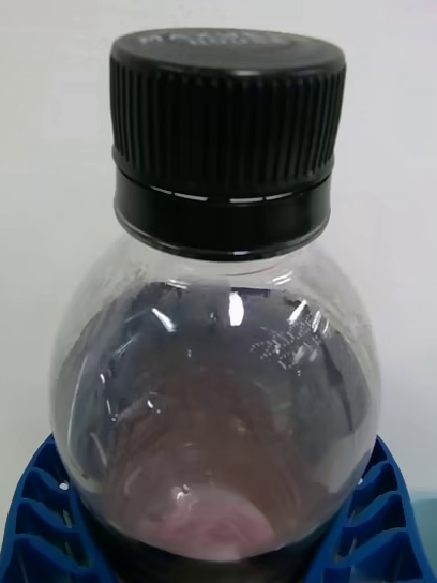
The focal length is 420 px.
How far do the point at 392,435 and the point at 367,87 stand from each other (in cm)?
22.3

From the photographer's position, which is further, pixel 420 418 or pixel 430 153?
pixel 420 418

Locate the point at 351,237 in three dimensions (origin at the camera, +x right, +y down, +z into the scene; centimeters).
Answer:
(7.6, -3.1, 23.8)

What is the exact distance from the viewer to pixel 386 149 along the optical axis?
0.23m

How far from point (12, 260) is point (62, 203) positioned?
0.04 m

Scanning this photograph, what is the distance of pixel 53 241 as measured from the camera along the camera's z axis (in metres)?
0.21

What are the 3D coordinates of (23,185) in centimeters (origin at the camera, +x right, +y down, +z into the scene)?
(-9.6, -5.2, 20.5)

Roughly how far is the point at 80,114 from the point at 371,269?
178mm

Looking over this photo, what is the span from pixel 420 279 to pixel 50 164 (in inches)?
8.56

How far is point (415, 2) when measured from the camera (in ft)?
0.66

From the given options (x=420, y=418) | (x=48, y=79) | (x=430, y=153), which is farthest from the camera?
(x=420, y=418)

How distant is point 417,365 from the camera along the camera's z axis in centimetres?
27.5

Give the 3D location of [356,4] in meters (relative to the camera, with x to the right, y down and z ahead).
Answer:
(0.067, -0.139, 0.199)

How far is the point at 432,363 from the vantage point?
0.28 m

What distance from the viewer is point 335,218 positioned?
0.23 metres

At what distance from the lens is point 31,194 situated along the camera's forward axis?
0.21 metres

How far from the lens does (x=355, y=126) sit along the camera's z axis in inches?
8.60

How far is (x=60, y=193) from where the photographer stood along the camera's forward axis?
0.21 meters

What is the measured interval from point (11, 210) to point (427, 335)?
254 mm

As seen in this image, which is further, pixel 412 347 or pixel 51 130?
pixel 412 347

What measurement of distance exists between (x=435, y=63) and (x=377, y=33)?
0.118 feet

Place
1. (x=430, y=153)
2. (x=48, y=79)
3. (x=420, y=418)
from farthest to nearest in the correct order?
(x=420, y=418)
(x=430, y=153)
(x=48, y=79)
